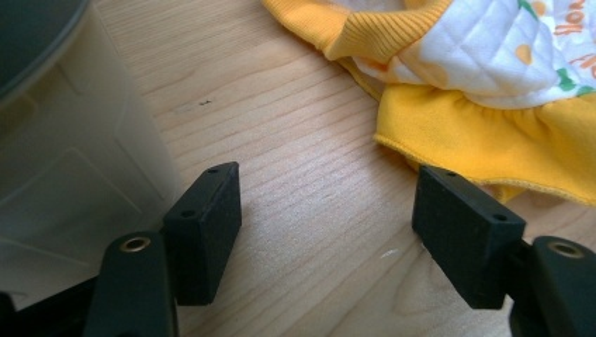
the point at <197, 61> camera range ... 6 in.
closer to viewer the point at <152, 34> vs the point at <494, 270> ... The point at <494, 270>.
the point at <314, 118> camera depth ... 5 in.
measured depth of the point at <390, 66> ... 4 in.
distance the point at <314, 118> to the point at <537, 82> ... 3 in.
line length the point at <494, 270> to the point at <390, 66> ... 3 in.
